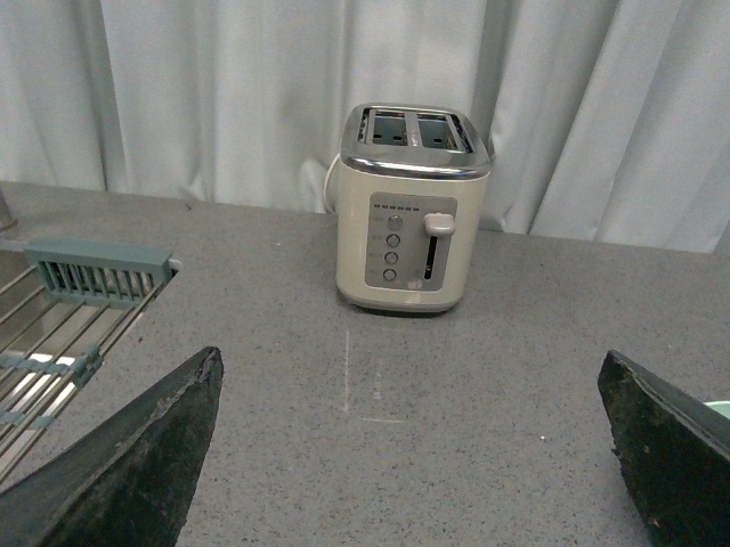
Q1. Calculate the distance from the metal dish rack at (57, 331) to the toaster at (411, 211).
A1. ~463 millimetres

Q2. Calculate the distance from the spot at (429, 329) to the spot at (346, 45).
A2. ~392 millimetres

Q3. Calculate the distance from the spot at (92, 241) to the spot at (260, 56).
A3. ~343 millimetres

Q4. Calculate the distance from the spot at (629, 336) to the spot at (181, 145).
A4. ~679 millimetres

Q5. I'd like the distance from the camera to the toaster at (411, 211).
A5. ~439 millimetres

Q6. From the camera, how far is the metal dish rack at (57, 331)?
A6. ~562 millimetres

